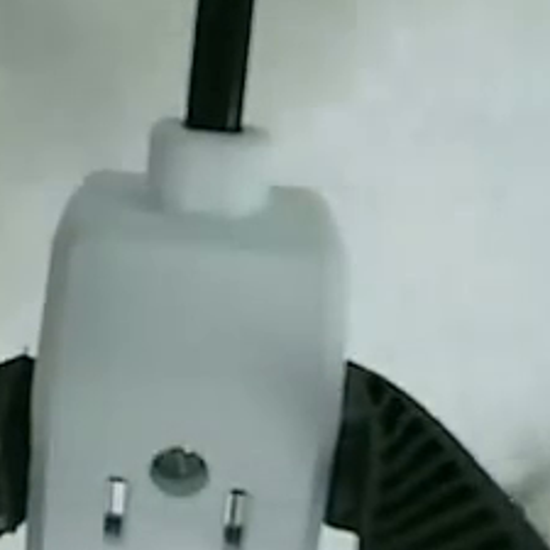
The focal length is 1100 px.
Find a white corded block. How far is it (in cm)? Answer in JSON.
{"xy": [191, 363], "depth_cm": 11.7}
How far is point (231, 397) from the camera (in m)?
0.12
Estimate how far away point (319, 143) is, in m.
0.17
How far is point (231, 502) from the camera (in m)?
0.12
